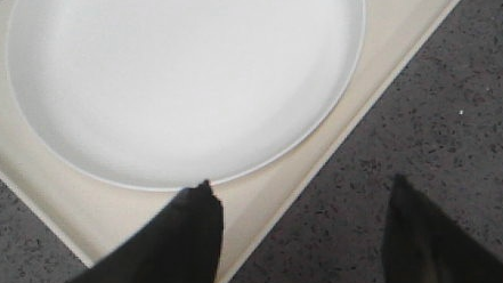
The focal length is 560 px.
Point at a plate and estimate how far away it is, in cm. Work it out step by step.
Position in the image: (185, 34)
Opposite edges: (7, 59), (364, 3)
Span in the image = √((364 − 7)² + (59 − 3)²) = 361 px
Real span ≈ 18.4 cm
Depth = focal length × real span ÷ span in the image = 560 × 18.4 ÷ 361 = 28.5 cm
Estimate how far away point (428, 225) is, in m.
0.098
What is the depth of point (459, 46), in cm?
29.0
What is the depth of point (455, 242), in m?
0.092
